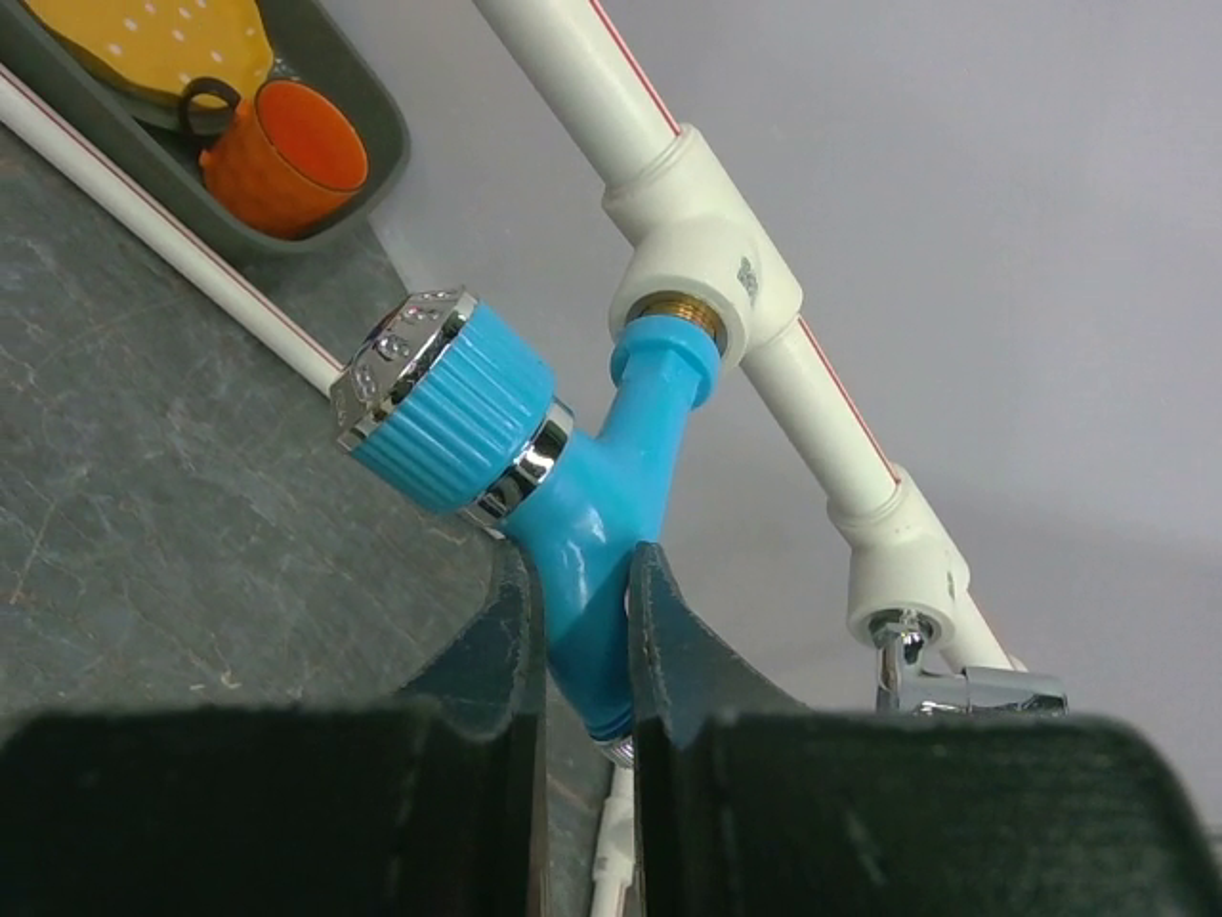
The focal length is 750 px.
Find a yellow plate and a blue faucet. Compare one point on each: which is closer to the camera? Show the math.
Yellow plate: pixel (146, 46), depth ≈ 50.1 cm
Blue faucet: pixel (447, 409), depth ≈ 12.0 cm
Depths: 12.0 < 50.1
Closer to the camera: blue faucet
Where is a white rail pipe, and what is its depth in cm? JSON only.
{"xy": [312, 363], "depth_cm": 54.3}
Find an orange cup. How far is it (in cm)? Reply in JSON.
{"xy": [287, 163], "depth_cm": 49.6}
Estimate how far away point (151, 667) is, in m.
0.41
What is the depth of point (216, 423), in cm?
48.9
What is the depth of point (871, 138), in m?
0.52
